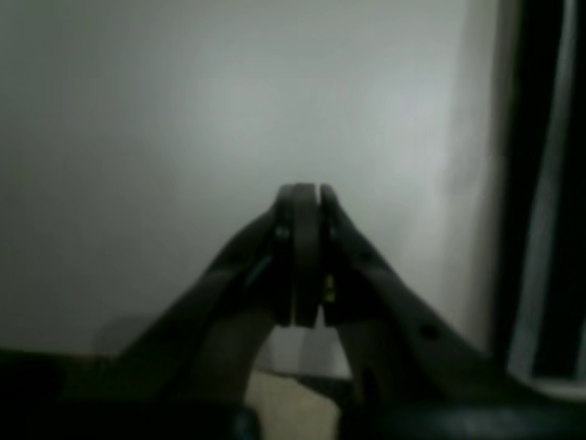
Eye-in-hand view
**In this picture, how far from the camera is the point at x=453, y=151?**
166 millimetres

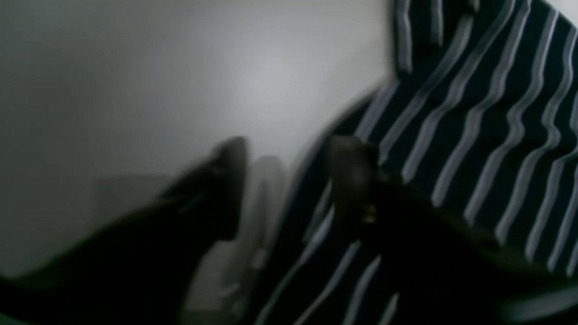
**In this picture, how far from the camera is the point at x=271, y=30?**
181 millimetres

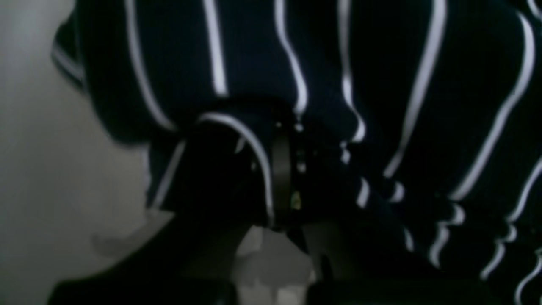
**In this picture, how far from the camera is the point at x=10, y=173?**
122 millimetres

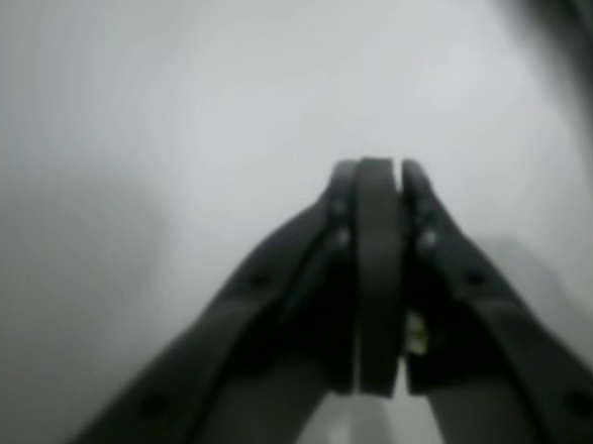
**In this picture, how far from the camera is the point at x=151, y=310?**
195 millimetres

